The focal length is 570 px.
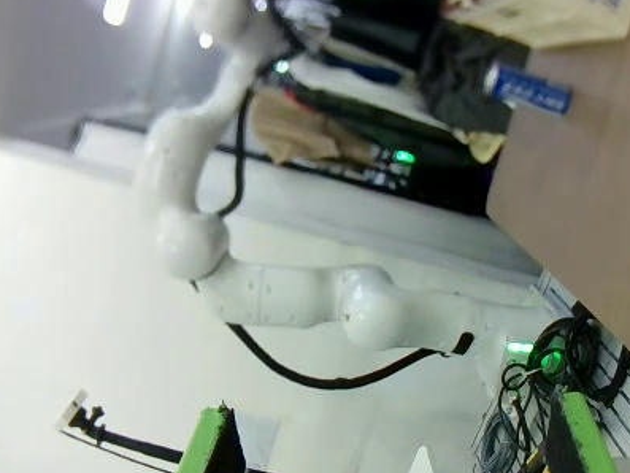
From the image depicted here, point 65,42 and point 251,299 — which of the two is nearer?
point 251,299

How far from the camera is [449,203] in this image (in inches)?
72.54

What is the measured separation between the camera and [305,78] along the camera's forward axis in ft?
5.163

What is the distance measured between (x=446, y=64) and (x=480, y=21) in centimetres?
69.1

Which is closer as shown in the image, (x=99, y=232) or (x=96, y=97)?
(x=99, y=232)

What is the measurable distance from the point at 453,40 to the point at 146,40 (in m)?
1.444

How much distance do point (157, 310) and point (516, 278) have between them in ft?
3.586

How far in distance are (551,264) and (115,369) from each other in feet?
4.752

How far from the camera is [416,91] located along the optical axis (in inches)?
63.14

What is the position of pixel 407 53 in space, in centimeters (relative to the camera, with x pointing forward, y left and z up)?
(154.9, -25.0, 51.2)

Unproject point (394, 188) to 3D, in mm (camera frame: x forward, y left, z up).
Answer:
(1832, -251, 154)

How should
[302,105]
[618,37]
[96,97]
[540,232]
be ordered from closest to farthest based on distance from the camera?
[618,37]
[540,232]
[302,105]
[96,97]

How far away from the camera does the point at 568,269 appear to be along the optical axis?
28.13 inches

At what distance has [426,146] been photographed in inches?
62.76

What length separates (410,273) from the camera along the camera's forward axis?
1.646 m

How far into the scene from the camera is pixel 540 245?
0.815m

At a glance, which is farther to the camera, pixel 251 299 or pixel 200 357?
pixel 200 357

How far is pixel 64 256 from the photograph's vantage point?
167.7 cm

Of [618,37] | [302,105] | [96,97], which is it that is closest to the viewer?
[618,37]

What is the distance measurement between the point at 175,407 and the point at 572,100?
1494 mm

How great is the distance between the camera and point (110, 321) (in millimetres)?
1719

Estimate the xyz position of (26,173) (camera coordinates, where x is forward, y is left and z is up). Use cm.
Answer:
(162.2, 88.7, 18.7)

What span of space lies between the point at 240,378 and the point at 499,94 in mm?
1239
